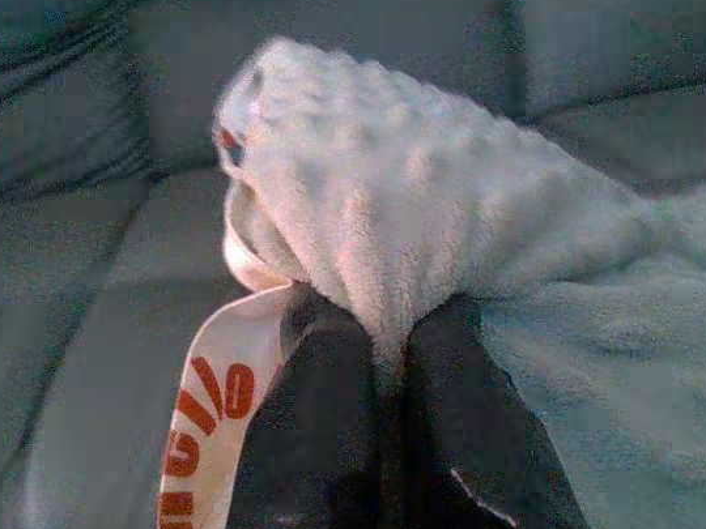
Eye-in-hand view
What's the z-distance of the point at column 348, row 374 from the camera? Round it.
7 centimetres from the camera.

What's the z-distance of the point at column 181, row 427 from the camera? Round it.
11 centimetres from the camera.

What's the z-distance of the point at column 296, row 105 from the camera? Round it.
15 centimetres from the camera.

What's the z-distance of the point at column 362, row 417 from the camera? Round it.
6 centimetres from the camera.

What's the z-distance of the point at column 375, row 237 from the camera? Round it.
9 centimetres from the camera.

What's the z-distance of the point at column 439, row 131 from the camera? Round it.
13 centimetres from the camera.

